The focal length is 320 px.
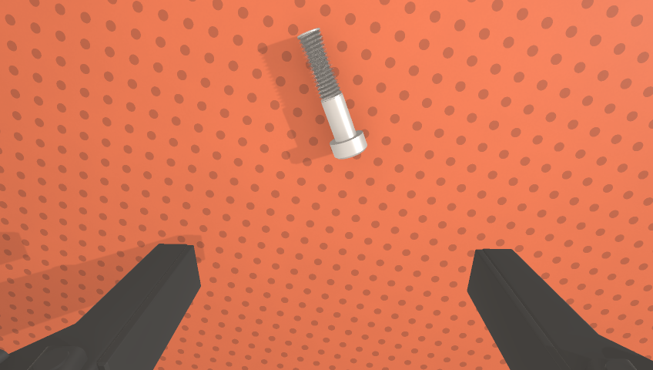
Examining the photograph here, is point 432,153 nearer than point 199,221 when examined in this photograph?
Yes

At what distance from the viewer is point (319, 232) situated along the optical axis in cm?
17.0

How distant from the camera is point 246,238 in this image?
17.4 cm

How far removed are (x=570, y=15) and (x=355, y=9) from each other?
84 millimetres

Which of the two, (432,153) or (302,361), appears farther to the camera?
(302,361)

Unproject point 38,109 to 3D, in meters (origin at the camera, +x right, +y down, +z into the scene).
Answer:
(-0.137, -0.036, 0.153)

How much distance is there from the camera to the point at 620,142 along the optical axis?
14.4 cm

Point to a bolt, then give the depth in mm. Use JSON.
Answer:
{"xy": [332, 99], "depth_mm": 132}

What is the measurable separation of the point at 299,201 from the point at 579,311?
0.551 feet

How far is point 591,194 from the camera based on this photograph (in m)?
0.154

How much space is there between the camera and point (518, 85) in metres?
0.137

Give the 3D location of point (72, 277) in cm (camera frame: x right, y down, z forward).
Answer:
(-15.0, 5.5, 19.1)

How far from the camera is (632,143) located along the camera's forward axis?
5.67 inches

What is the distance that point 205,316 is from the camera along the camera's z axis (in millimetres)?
197

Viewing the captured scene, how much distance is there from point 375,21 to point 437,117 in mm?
49

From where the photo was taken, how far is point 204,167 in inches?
6.28

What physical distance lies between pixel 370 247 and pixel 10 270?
21.2 centimetres
